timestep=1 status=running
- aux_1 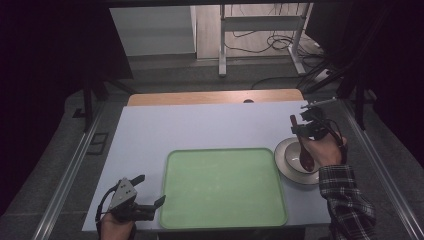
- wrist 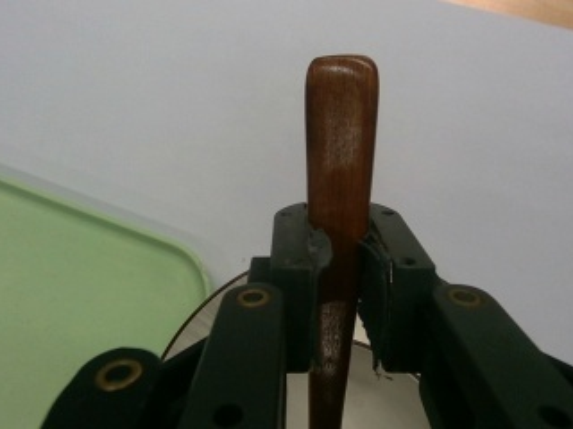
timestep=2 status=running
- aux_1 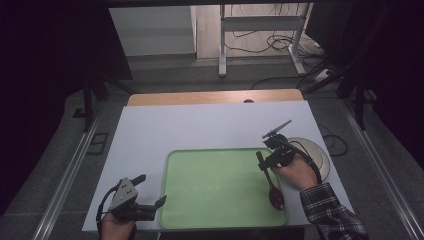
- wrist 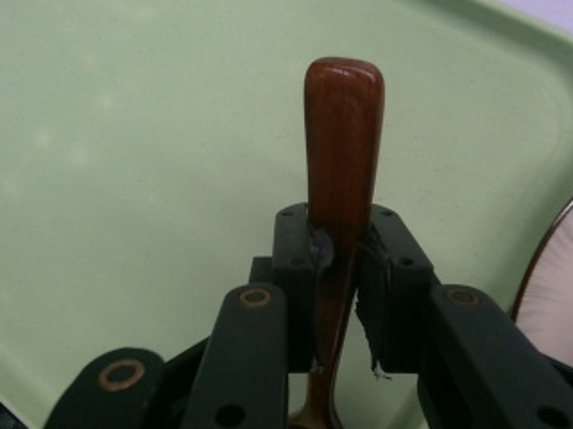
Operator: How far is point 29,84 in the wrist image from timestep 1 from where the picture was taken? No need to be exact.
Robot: 11 in
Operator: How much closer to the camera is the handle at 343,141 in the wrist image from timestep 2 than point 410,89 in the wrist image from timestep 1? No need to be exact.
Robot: 7 in
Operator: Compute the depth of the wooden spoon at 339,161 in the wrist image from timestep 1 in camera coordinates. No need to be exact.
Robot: 3 in
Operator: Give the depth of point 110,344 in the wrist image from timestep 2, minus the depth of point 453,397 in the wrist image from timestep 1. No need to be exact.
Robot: 5 in
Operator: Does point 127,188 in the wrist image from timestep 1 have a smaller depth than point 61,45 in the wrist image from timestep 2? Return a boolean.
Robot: false
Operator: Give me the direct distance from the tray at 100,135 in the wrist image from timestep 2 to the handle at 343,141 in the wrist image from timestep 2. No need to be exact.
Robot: 6 in
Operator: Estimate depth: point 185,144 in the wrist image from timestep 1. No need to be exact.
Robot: 10 in
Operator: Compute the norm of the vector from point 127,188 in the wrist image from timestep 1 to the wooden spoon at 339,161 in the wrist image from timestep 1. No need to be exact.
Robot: 8 in
